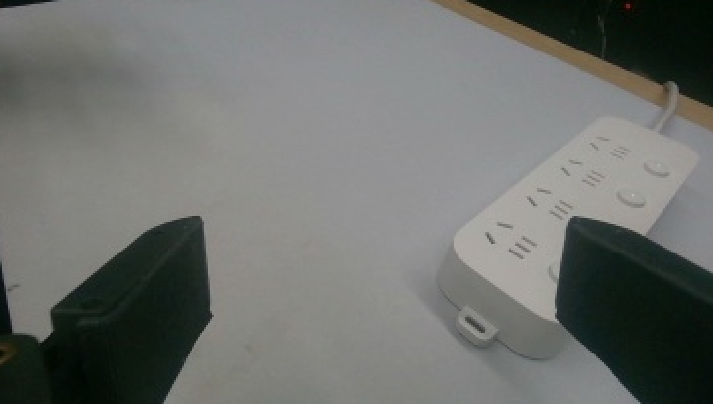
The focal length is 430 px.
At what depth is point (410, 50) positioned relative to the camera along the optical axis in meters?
0.45

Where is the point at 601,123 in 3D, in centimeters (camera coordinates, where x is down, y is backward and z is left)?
(-5.5, -31.2, -17.2)

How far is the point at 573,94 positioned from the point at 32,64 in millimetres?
486

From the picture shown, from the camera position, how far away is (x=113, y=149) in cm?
28.6

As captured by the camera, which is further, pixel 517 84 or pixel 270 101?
pixel 517 84

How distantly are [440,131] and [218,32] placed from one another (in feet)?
0.86

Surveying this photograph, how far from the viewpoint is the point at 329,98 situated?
365mm

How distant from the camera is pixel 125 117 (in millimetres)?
316

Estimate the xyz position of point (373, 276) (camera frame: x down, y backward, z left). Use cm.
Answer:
(4.0, -23.1, -0.9)

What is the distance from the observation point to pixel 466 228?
0.22m

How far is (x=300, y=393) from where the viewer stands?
7.10 inches

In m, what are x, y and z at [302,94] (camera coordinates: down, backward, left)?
(-0.092, -0.366, 0.047)

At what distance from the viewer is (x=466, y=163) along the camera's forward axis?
12.41 inches

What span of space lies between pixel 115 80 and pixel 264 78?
12.5cm

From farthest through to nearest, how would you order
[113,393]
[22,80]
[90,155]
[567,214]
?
[22,80] > [90,155] > [567,214] > [113,393]

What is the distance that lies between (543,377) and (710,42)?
2004 mm

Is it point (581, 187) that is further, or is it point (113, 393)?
point (581, 187)

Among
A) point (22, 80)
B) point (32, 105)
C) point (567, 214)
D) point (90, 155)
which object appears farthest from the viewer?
point (22, 80)

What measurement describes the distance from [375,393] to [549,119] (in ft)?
0.94

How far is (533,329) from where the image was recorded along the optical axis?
0.19 m

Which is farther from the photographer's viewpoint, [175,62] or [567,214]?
[175,62]

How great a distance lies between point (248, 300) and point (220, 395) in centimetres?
4.8

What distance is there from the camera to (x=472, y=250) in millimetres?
210
